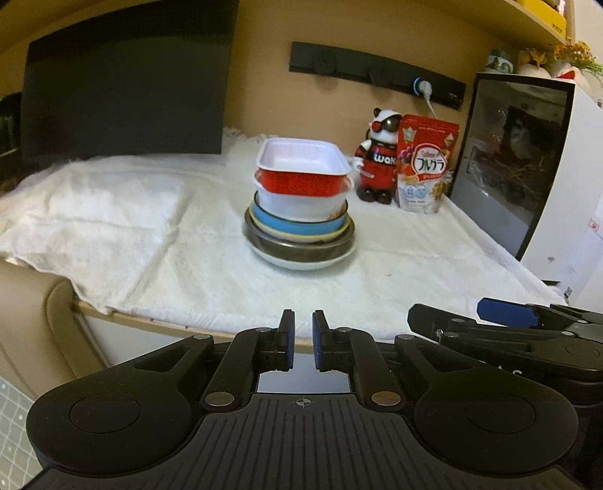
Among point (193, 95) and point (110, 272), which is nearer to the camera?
point (110, 272)

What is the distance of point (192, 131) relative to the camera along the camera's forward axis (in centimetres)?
59.1

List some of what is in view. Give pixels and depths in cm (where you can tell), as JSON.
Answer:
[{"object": "white bowl", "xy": [302, 204], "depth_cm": 35.5}, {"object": "black panel", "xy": [124, 83], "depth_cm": 51.2}, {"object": "blue bowl", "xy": [290, 223], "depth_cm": 37.2}, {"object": "dark metal bowl", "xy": [298, 248], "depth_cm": 38.2}, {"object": "red rectangular tray", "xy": [302, 170]}, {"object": "tabletop", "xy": [211, 287], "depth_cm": 36.3}]

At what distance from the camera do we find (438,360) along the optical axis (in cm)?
7.6

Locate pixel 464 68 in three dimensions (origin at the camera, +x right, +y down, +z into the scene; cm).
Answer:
(46.7, -51.8, 59.1)

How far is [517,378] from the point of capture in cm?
5.6

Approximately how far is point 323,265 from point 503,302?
26.4cm

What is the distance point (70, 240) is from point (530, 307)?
0.643 metres

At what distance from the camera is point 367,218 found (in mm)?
615

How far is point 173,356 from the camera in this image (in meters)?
0.078

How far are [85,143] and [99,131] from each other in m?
0.061

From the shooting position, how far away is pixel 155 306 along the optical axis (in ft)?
1.017

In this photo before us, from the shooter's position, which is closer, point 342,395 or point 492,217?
point 342,395

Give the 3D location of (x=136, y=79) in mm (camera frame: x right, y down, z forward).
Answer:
(-414, -416, 513)

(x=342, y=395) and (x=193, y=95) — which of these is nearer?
(x=342, y=395)

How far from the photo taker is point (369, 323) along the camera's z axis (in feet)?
1.137

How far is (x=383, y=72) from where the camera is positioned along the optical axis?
61.2 centimetres

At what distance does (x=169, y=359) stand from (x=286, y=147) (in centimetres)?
42.7
